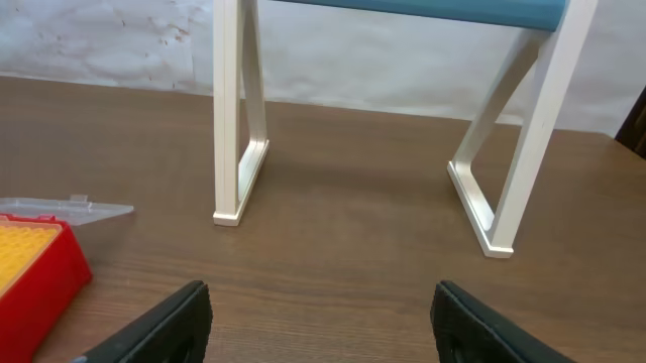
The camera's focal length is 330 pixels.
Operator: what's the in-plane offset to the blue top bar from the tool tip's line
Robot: 6.4 inches to the right; 2.8 inches up
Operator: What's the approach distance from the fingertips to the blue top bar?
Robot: approximately 8.9 inches
